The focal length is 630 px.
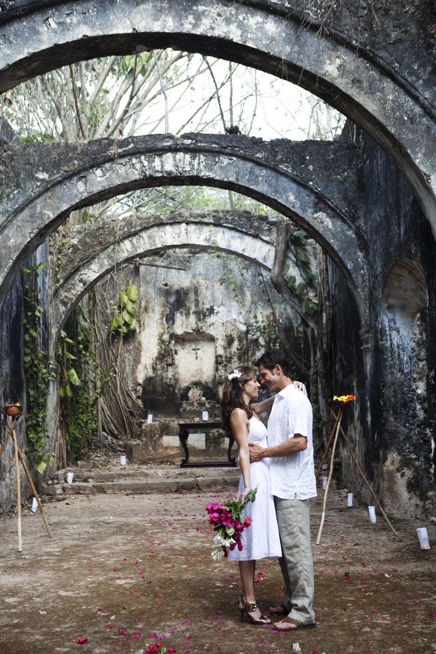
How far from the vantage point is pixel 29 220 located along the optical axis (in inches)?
284

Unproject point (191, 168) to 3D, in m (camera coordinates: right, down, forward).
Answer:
(-0.32, -1.91, 7.60)

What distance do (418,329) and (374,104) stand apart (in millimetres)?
2966

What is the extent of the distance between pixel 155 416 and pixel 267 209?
635 cm

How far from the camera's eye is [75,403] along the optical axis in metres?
11.4

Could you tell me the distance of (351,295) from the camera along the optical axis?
311 inches

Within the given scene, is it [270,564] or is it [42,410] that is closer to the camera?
[270,564]

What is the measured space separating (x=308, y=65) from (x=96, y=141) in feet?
12.5

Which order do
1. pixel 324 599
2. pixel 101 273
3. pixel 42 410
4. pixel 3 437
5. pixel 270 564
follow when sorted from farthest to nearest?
1. pixel 101 273
2. pixel 42 410
3. pixel 3 437
4. pixel 270 564
5. pixel 324 599

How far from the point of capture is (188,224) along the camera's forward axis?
10891 millimetres

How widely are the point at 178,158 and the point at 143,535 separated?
4305 millimetres

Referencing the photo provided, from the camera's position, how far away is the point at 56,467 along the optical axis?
10.2 metres

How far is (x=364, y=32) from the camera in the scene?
4.35m

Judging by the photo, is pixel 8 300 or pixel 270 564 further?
pixel 8 300

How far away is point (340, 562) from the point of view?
4891 mm

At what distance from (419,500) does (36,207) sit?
5242 mm

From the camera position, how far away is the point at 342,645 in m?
3.10

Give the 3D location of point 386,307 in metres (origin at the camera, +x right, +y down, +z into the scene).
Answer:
(1.80, -0.21, 6.75)

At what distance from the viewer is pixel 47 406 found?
9.48 metres

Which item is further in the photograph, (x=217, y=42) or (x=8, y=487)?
(x=8, y=487)

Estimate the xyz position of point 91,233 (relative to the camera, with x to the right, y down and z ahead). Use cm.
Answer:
(-210, -155, 1052)

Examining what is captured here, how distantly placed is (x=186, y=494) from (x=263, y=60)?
658cm

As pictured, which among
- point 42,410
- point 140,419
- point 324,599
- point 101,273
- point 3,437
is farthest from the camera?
point 140,419
